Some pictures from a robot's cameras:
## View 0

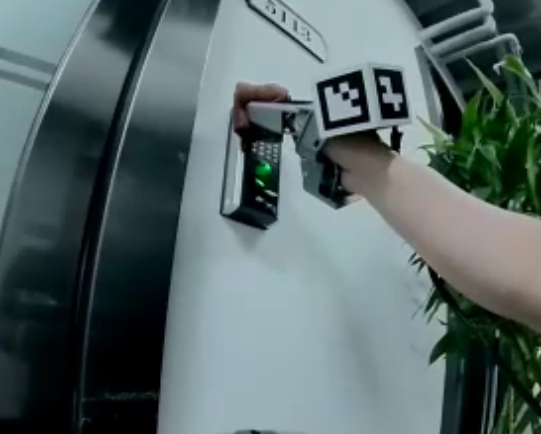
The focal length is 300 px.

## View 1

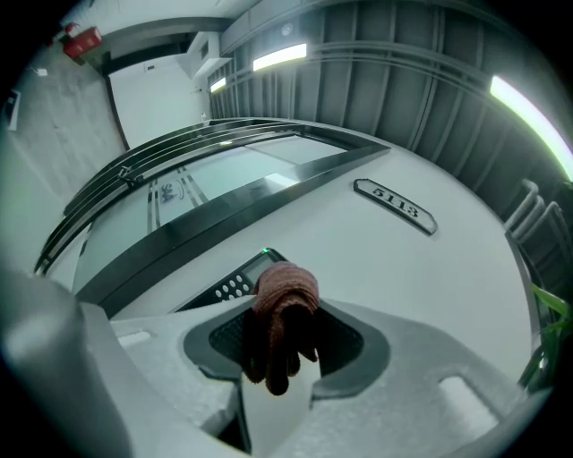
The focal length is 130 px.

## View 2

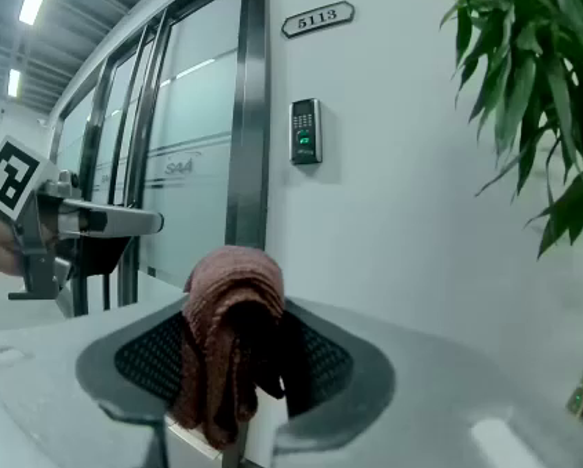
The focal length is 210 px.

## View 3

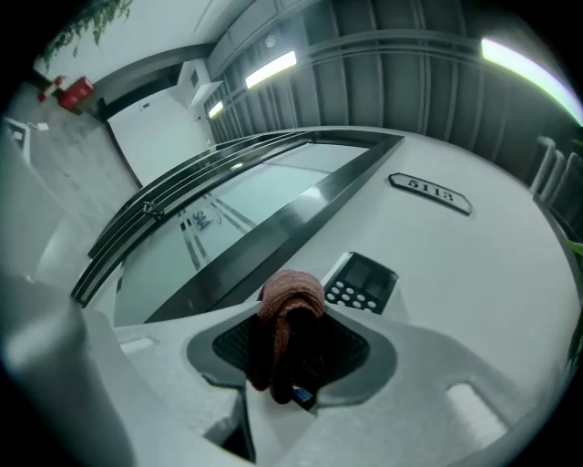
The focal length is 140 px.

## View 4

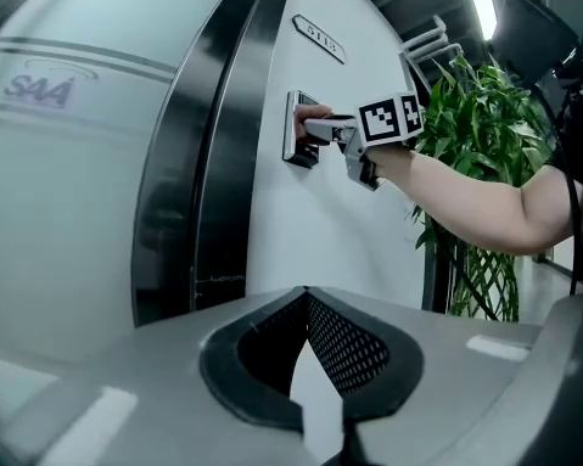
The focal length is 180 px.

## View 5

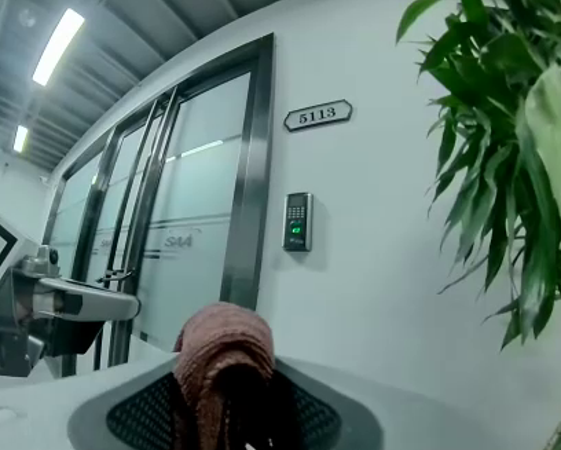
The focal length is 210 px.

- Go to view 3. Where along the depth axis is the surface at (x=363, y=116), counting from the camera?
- It's about 136.2 centimetres away.
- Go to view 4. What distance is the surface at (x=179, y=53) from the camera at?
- The surface at (x=179, y=53) sits about 25.9 centimetres away.
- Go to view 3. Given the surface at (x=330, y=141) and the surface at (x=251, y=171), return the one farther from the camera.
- The surface at (x=330, y=141) is the farther one.
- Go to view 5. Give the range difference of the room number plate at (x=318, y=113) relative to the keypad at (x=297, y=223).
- Approximately 15.2 centimetres.
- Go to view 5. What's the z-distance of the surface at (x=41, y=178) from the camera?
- Close to 254.4 centimetres.
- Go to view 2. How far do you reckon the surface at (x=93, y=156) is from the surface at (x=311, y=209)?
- Looks like 180.0 centimetres.
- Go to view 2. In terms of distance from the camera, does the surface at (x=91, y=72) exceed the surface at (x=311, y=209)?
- Yes.
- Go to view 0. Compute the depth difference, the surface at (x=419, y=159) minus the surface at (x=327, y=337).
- 51.3 centimetres, approximately.
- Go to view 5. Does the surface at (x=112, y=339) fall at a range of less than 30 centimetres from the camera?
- No.
